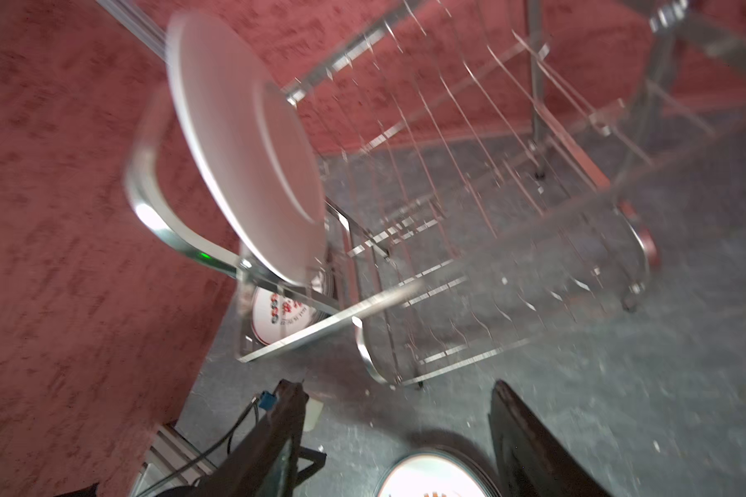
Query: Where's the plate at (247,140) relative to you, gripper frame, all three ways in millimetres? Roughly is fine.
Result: Left: 91 millimeters, up: 64 millimeters and forward: 116 millimeters
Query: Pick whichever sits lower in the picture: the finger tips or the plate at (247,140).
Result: The finger tips
